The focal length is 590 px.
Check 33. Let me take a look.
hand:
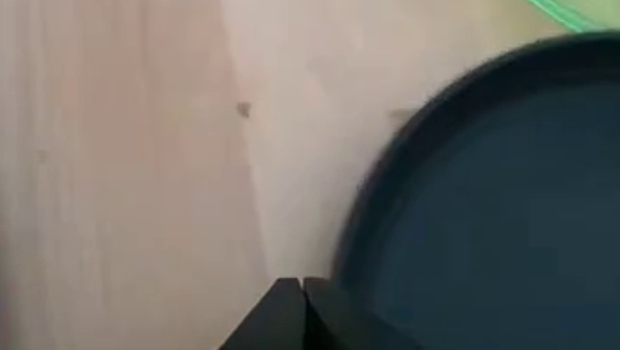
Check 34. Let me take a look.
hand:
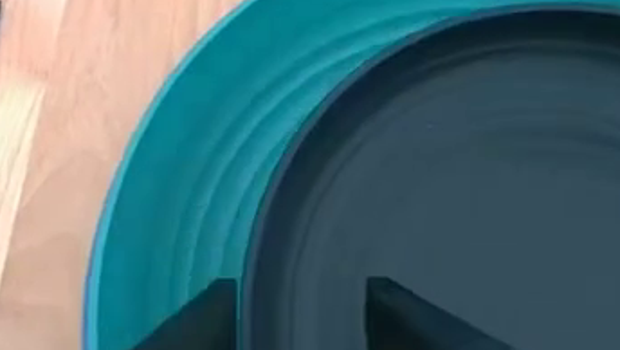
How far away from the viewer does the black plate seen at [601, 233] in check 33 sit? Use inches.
7.4 inches from the camera.
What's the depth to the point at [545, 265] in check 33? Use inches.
Somewhere near 7.1 inches.
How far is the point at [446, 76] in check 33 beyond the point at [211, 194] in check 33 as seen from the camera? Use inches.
About 1.2 inches.
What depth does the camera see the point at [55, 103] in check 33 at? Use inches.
Roughly 6.7 inches.
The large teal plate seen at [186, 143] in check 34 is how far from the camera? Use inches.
It's 7.2 inches away.
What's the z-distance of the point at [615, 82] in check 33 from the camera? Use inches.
Its depth is about 8.0 inches.
